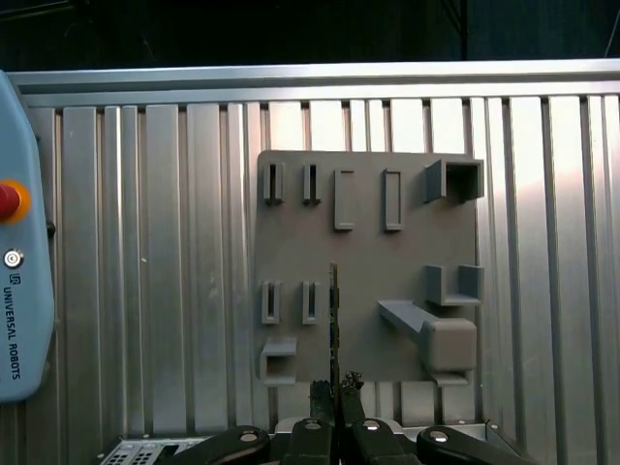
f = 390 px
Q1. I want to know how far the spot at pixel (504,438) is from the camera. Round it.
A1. 13 in

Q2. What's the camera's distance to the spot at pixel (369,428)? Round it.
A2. 4 in

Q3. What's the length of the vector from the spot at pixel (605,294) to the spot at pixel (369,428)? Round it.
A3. 15 in

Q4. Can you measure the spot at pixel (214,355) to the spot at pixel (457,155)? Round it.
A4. 12 in

